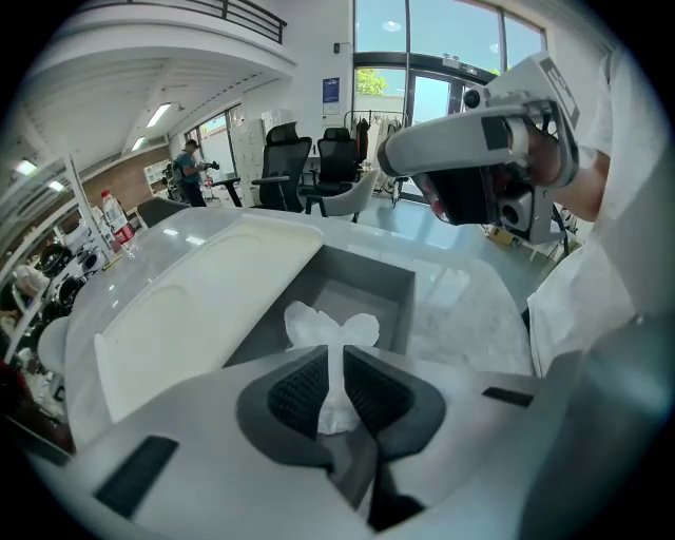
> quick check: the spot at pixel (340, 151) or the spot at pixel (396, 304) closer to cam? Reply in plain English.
Going with the spot at pixel (396, 304).
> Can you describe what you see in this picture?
A gripper holds a crumpled white tissue-like piece over an open grey box on a glossy table, with a long cream lid-like piece beside it, another handheld gripper device at the right, and office chairs and a person in the bright room behind.
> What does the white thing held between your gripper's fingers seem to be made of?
Thin paper or tissue
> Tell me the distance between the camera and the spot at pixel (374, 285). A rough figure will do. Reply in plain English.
Looks like 19 centimetres.
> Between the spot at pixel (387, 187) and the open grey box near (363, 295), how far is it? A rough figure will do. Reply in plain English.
Around 296 centimetres, point to point.
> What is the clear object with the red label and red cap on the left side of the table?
A plastic bottle
